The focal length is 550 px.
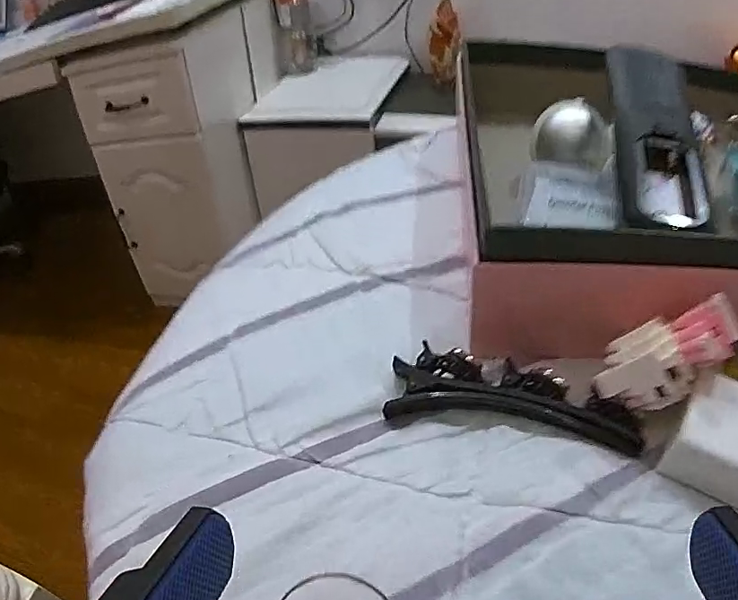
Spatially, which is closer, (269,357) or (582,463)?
(582,463)

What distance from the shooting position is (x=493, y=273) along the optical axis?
18.6 cm

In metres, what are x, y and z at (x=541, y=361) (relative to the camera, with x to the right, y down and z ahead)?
(0.067, 0.024, 0.207)

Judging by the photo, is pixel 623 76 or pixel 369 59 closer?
pixel 623 76

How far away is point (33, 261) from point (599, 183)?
1.887 metres

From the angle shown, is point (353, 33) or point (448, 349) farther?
point (353, 33)

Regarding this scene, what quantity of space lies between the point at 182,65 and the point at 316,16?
0.534m

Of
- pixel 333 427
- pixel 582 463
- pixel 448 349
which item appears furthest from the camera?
pixel 448 349

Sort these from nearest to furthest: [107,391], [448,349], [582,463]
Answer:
[582,463], [448,349], [107,391]

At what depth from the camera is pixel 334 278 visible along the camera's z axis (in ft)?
0.825

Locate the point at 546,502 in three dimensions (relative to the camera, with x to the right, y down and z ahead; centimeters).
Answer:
(5.5, 6.4, 16.0)

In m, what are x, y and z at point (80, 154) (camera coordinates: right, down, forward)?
(-1.080, -0.548, 1.801)

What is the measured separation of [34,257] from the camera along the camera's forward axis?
5.429 ft

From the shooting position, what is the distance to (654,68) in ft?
0.826

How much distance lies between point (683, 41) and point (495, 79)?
1.129 meters

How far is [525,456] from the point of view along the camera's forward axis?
6.89 inches

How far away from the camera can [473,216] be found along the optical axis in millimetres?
199

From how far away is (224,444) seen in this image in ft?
0.616

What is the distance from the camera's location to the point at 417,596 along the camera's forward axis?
142 mm

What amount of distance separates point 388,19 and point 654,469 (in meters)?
1.364

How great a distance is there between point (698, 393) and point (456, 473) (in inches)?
3.48

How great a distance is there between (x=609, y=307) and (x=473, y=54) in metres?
0.237

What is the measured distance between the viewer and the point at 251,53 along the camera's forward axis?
1156 mm
